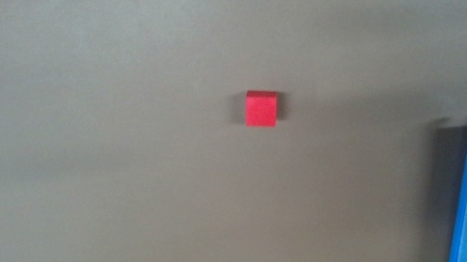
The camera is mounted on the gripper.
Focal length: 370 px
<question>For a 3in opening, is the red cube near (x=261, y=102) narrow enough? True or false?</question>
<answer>true</answer>
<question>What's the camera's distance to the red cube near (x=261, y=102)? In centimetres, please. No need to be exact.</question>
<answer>Maybe 40cm.</answer>
